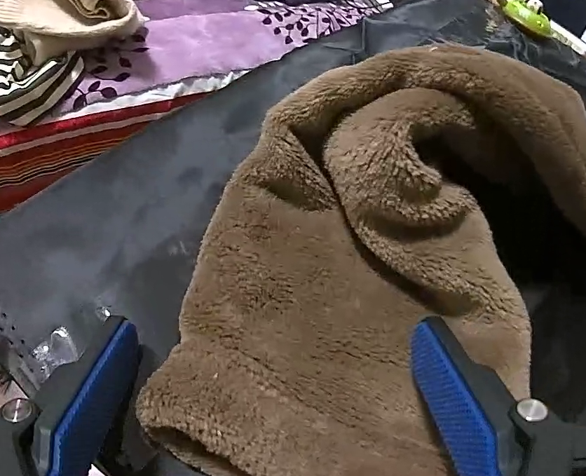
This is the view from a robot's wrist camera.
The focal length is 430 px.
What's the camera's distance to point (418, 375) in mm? Approx. 107 mm.
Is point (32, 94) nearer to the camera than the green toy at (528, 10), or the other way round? The green toy at (528, 10).
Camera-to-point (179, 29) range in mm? Approx. 697 mm.
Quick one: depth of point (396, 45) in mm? Approx. 295 mm.
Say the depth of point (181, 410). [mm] Approx. 94 mm.
